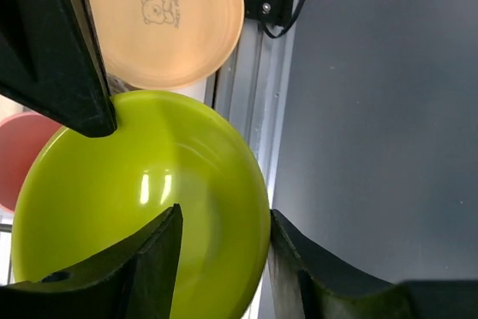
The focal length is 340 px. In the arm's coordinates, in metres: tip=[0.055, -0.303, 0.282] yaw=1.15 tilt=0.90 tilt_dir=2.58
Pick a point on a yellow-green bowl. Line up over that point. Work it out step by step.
Yellow-green bowl: at (92, 189)
Where the gripper would land: (219, 211)
Offset right in the image: about -0.061 m
Offset up in the image: about 0.009 m
Image right, in the arm's axes = (cos(yaw), sin(yaw)) = (cos(1.15), sin(1.15)) = (0.408, 0.913)
Image up, in the arm's axes = (-sin(yaw), cos(yaw)) = (-0.913, 0.408)
Move = offset right * image right + offset up * image up = -0.061 * (0.408, 0.913) + 0.009 * (-0.913, 0.408) = (-0.033, -0.052) m
Goal = tip + move = (0.055, -0.303) + (-0.033, -0.052) = (0.022, -0.355) m
Distance to move = sqrt((-0.033)^2 + (-0.052)^2) = 0.062 m
Lined up already (within 0.02 m)? 0.062 >= 0.02, so no
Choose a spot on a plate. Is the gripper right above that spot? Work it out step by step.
Plate: at (170, 21)
Where the gripper would land: (219, 211)
Offset right in the image: about -0.035 m
Offset up in the image: about 0.202 m
Image right, in the arm's axes = (cos(yaw), sin(yaw)) = (cos(1.15), sin(1.15)) = (0.408, 0.913)
Image up, in the arm's axes = (-sin(yaw), cos(yaw)) = (-0.913, 0.408)
Move = offset right * image right + offset up * image up = -0.035 * (0.408, 0.913) + 0.202 * (-0.913, 0.408) = (-0.199, 0.050) m
Goal = tip + move = (0.055, -0.303) + (-0.199, 0.050) = (-0.144, -0.253) m
Distance to move = sqrt((-0.199)^2 + 0.050^2) = 0.205 m
Lined up (within 0.02 m)? 0.205 >= 0.02, so no
